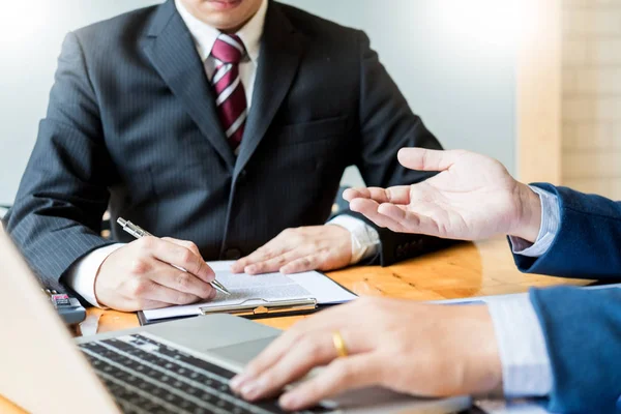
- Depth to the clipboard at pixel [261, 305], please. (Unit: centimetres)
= 116.3
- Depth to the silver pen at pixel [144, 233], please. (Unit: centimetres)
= 128.0
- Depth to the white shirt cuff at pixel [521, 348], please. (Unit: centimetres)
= 87.5
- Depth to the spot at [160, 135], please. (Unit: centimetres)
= 159.5
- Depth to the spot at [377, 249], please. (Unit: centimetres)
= 142.8
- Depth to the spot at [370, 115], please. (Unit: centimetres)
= 171.0
